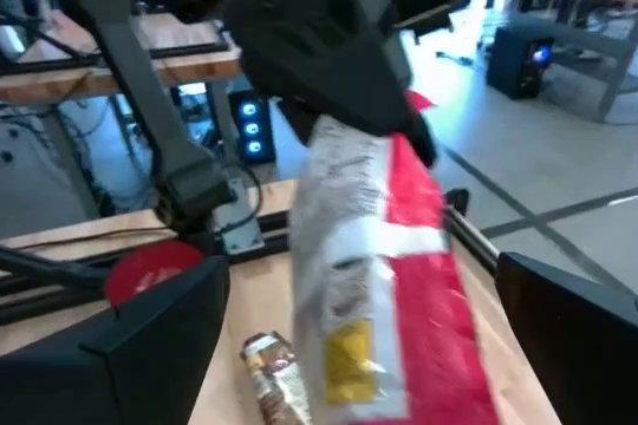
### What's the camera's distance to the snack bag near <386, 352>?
65 mm

